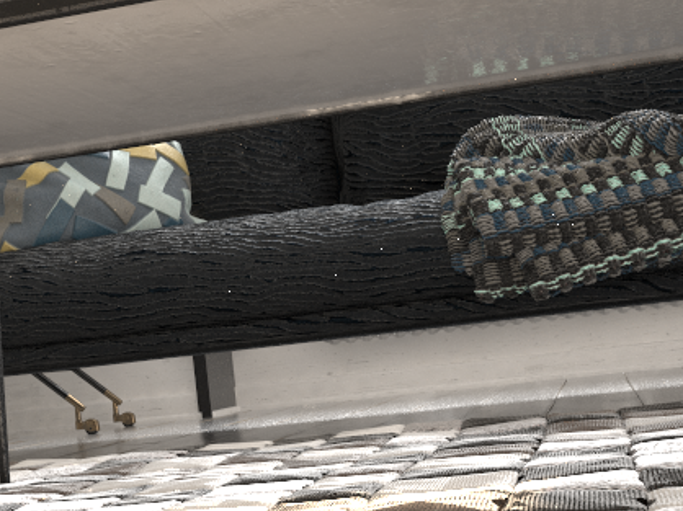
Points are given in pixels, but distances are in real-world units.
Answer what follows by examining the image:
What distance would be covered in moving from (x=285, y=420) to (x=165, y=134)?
1.60 meters

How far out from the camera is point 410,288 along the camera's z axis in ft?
7.83

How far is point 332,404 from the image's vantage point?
166 inches

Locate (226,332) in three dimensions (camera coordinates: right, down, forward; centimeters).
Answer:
(-20, 13, 245)

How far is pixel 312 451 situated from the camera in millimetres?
1865

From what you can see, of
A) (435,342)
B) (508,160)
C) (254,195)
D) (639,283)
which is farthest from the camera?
(435,342)

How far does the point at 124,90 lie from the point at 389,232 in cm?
89

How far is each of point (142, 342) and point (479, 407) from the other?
87 centimetres

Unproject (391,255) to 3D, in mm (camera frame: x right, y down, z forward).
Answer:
(80, 0, 2388)

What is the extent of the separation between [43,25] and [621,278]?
1332 millimetres

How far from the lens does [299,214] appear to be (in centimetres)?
256

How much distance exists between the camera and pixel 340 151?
10.2ft

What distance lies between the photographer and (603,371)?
14.0 ft

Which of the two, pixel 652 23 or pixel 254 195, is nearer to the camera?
pixel 652 23

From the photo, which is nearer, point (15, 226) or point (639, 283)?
point (639, 283)

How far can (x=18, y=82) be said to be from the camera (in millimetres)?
1483

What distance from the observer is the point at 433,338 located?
438 cm

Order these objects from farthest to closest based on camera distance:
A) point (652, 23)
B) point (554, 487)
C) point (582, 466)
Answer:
point (652, 23) > point (582, 466) > point (554, 487)

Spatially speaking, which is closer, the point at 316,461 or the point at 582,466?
the point at 582,466

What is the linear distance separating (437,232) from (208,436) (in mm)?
832

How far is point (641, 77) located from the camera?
9.49ft

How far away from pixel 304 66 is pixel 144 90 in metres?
0.18

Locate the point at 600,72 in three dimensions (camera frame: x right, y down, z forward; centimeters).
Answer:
(31, -22, 182)
